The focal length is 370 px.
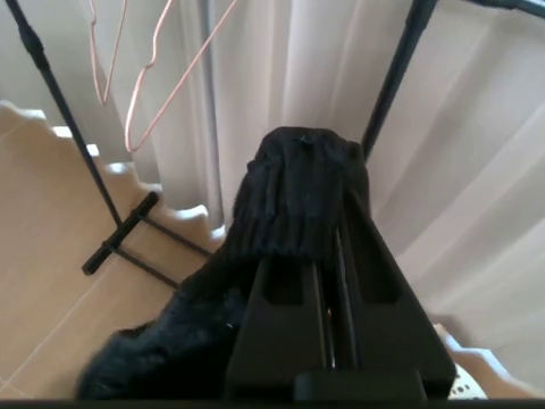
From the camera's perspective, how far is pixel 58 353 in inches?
48.11

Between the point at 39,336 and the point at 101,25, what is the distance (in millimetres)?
999

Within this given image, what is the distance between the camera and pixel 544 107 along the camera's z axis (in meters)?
0.540

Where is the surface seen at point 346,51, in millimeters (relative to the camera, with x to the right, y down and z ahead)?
(141, -287, 688)

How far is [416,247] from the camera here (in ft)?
3.177

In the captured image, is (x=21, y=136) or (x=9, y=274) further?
(x=21, y=136)

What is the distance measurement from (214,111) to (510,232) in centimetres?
75.0

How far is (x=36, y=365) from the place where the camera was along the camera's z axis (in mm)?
1200

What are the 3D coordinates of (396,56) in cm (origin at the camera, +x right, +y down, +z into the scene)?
(13.7, -16.3, 39.8)

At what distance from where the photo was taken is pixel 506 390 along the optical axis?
1250 mm

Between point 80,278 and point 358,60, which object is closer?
point 358,60

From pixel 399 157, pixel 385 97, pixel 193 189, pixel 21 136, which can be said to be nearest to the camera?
pixel 385 97

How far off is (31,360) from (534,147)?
58.44 inches

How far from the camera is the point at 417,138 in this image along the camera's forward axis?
0.752m

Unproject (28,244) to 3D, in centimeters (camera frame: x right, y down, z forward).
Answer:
(-91.6, 15.2, 142.5)

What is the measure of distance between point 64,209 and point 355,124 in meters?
1.277

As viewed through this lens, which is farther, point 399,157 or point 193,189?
point 193,189

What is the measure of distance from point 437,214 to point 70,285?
1.248m

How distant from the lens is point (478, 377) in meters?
1.263

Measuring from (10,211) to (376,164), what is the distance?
56.54 inches

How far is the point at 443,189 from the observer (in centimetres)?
78.6

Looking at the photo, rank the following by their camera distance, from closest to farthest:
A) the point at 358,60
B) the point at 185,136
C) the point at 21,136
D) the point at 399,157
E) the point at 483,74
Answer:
the point at 483,74 < the point at 358,60 < the point at 399,157 < the point at 185,136 < the point at 21,136

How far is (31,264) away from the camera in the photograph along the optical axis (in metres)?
1.382
